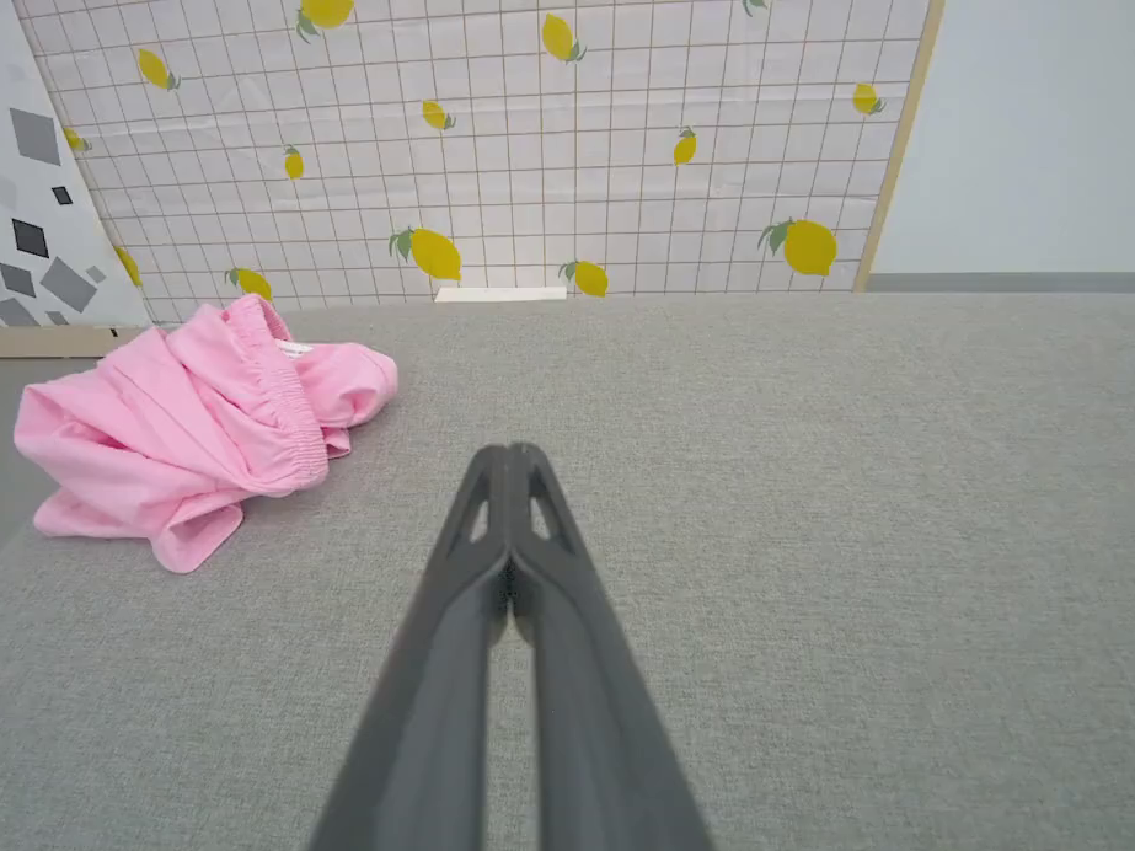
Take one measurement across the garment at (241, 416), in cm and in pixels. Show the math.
Real span ≈ 21.0 cm
Opposite edges: (36, 513), (377, 353)
Span in pixels = √((377 - 36)² + (513 - 353)²) = 377 px
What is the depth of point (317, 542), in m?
0.29
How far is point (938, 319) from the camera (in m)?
0.42
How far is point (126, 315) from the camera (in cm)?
115.6
